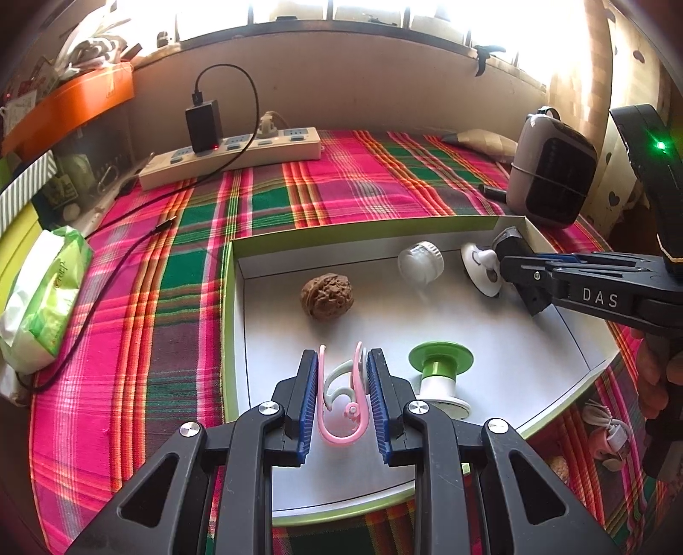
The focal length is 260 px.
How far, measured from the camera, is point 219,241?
198 mm

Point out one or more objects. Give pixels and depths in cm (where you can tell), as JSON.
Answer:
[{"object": "tissue pack", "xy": [43, 295]}, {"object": "walnut", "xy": [327, 296], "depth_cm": 13.6}, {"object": "clear ribbed cap", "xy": [421, 261]}, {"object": "green-topped white spool", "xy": [440, 372], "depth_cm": 10.7}, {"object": "black charger", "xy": [204, 127], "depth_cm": 25.3}, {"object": "black cable", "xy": [128, 252]}]

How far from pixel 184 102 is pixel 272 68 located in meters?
0.169

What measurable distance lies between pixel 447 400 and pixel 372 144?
37.7 cm

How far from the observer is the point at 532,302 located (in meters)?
0.154

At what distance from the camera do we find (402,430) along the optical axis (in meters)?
0.071

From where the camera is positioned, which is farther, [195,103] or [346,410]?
[195,103]

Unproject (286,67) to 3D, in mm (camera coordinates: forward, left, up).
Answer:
(324, 94, 383)

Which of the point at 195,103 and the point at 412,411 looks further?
the point at 195,103

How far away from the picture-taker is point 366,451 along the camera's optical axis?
108 millimetres

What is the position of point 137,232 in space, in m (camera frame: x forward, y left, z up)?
(0.208, 0.211, 0.060)

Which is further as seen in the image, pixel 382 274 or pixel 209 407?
pixel 382 274

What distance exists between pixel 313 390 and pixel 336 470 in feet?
0.146

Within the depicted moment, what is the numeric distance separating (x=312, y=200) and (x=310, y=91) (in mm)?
296

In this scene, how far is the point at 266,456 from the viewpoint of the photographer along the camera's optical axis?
0.065 meters

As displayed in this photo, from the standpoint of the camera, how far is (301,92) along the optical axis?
36.4cm

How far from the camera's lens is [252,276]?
0.168m

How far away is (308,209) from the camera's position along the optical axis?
0.226 meters
